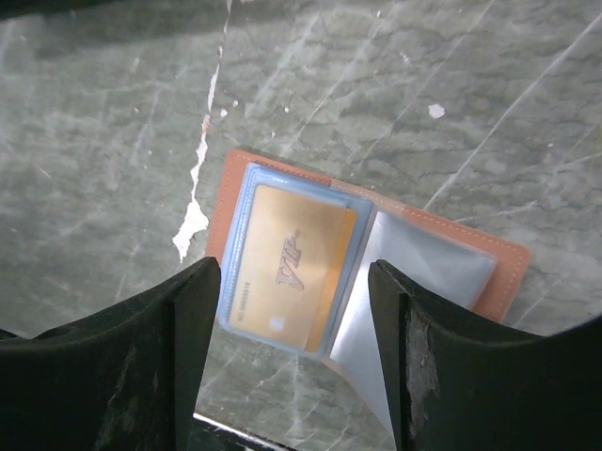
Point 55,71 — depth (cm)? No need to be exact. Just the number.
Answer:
22
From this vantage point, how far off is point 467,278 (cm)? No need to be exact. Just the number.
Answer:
14
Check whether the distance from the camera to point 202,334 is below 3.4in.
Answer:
no
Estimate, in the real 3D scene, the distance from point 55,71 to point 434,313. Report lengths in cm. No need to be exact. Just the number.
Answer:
25
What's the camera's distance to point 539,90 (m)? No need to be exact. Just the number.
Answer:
0.17
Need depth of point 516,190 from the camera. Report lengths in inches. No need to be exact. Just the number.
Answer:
7
